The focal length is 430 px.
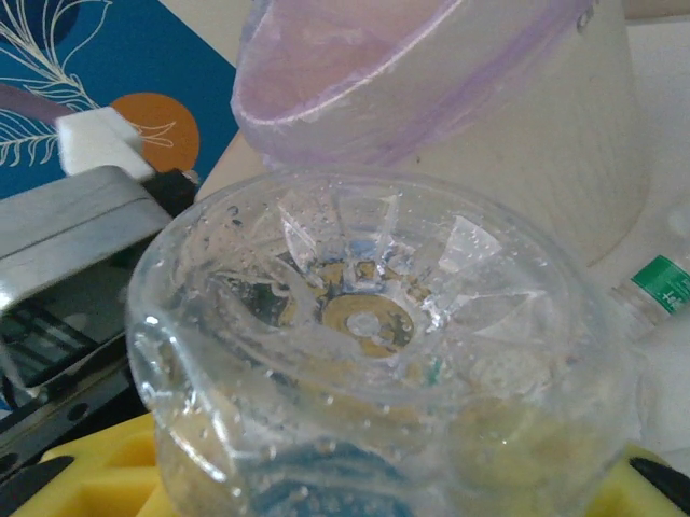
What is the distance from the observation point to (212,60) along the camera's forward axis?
711mm

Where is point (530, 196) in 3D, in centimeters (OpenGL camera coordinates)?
(12.9, 4.3, -29.0)

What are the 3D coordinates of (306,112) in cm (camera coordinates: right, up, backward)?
(-2.0, 7.9, -22.9)

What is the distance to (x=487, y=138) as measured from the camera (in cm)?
23.6

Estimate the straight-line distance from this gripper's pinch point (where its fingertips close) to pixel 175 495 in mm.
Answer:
44

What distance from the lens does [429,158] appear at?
0.241 meters

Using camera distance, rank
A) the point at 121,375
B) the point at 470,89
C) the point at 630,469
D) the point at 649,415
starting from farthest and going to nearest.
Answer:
the point at 649,415, the point at 470,89, the point at 121,375, the point at 630,469

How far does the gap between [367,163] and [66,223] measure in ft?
0.555

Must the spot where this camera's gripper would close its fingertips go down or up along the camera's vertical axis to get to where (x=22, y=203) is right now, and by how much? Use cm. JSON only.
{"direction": "up", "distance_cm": 4.6}

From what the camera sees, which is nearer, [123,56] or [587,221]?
[587,221]

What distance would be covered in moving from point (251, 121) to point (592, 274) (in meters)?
0.323

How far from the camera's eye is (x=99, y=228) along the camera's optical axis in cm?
9.9

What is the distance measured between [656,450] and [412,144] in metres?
0.286

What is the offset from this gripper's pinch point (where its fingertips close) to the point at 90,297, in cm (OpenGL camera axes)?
(-6.6, 2.4, -1.3)

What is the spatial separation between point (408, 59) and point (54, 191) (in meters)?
0.154

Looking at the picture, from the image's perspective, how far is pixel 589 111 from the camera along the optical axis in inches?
10.27

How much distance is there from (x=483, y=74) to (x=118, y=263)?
0.601 feet

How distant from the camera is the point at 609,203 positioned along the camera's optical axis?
0.337 meters

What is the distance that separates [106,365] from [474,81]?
19.8 cm

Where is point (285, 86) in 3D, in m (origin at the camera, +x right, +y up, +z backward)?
(-0.044, 0.132, -0.324)

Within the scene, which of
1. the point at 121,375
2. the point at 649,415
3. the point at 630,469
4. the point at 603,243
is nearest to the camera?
the point at 630,469

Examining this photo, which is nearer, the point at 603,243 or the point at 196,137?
the point at 603,243

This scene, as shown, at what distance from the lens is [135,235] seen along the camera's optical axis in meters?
0.103

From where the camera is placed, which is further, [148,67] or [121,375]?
[148,67]

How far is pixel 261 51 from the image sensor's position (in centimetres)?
32.7

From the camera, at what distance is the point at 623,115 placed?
29.0 cm

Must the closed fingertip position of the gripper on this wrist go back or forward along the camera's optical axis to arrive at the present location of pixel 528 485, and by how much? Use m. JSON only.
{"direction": "back", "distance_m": 0.034}
